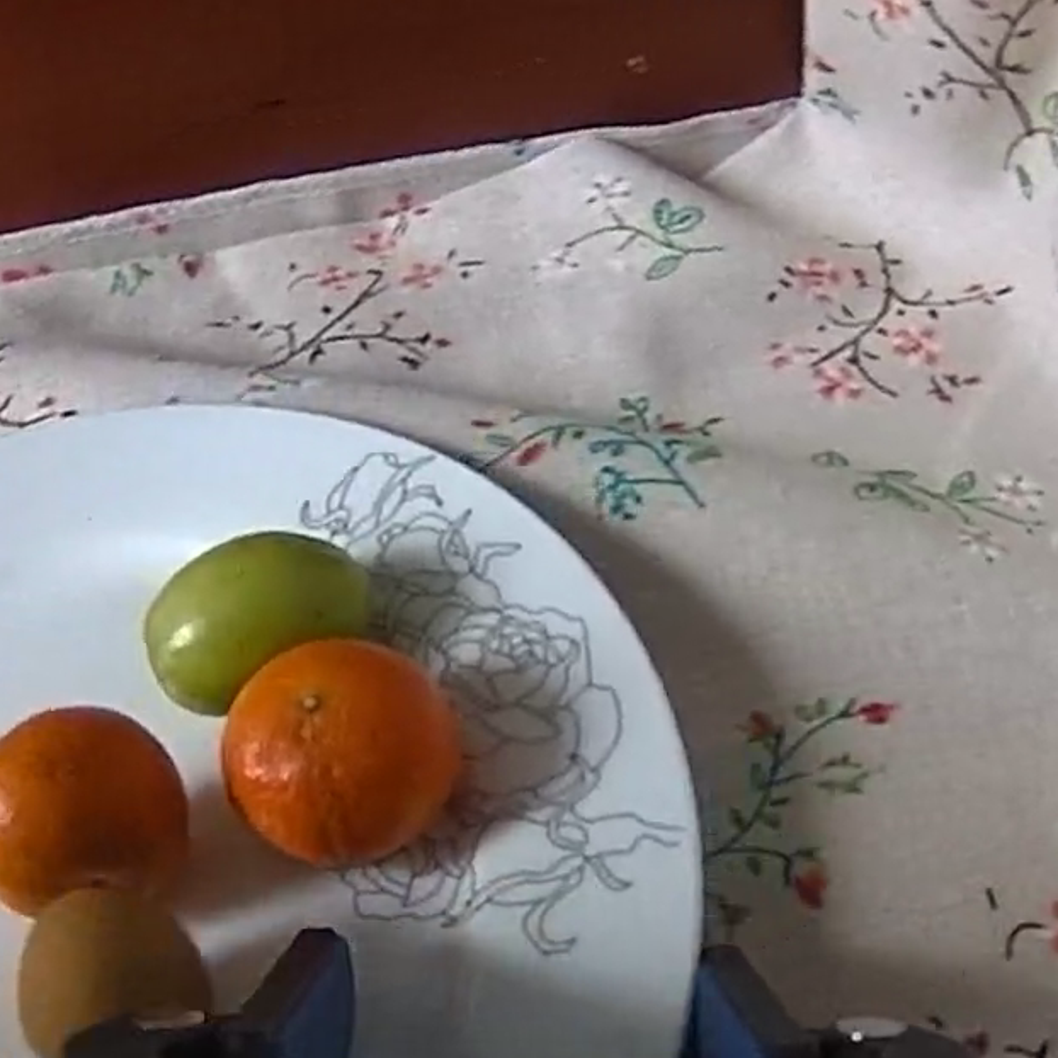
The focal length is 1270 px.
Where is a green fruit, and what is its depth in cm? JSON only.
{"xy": [249, 597], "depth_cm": 17.3}
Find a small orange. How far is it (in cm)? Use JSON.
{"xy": [342, 744], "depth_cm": 16.1}
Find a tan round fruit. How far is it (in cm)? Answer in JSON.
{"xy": [97, 958], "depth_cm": 13.5}
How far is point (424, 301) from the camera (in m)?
0.277
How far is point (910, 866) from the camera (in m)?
0.177
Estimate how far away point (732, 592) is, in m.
0.210
